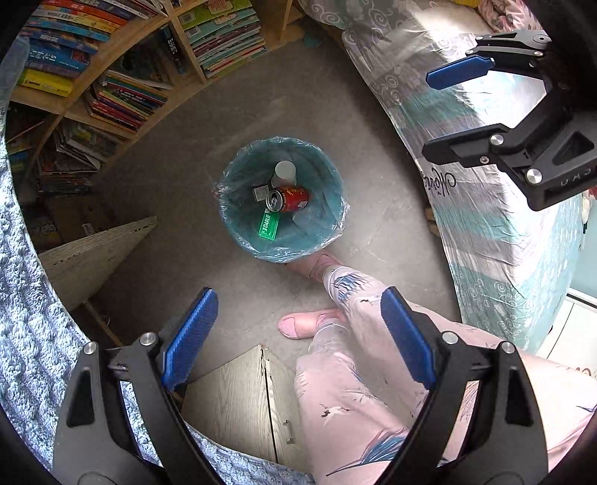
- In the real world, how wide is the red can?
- 2.3 inches.
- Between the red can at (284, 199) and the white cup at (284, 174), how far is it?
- 2.8 inches.
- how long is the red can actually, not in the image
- 4.5 inches.
